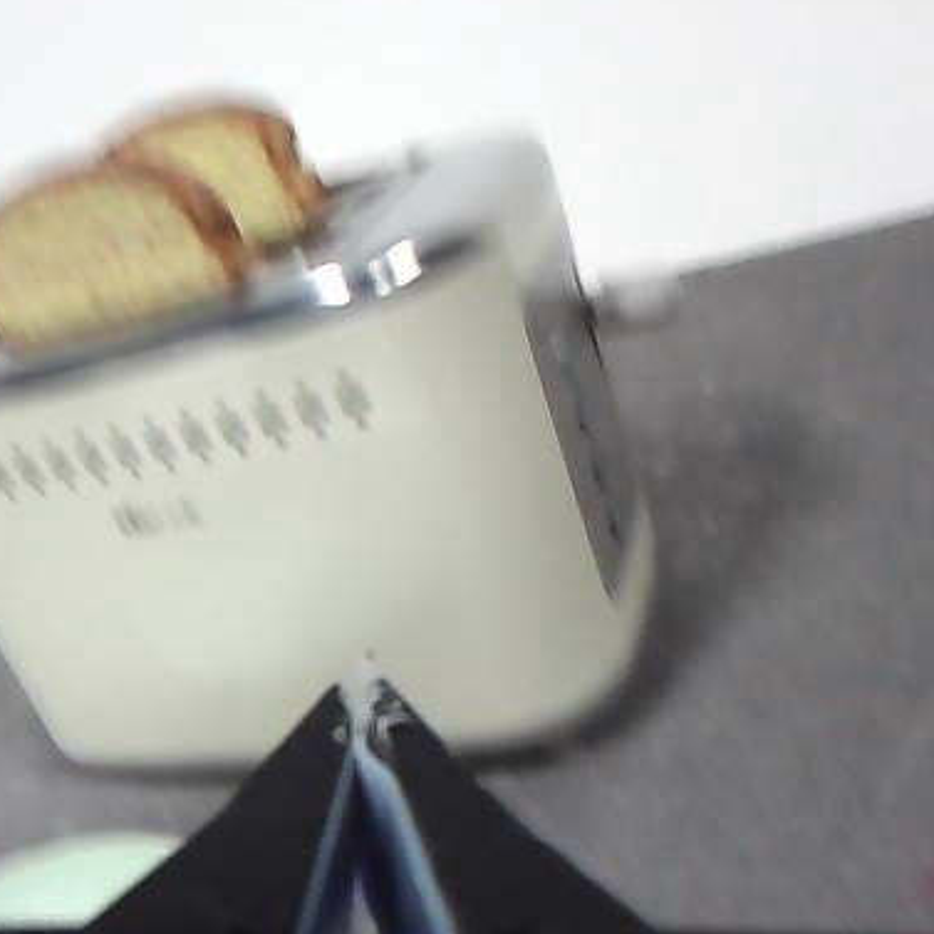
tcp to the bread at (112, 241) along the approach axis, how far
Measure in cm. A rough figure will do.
23 centimeters
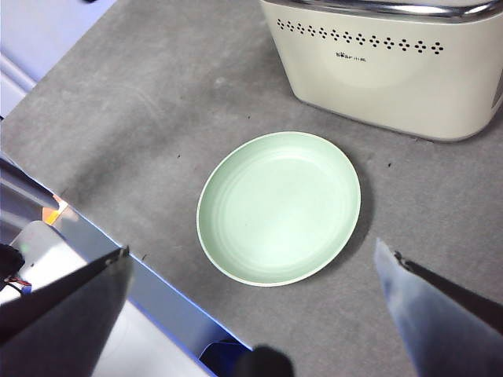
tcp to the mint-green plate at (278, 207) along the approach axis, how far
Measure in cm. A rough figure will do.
27 centimeters
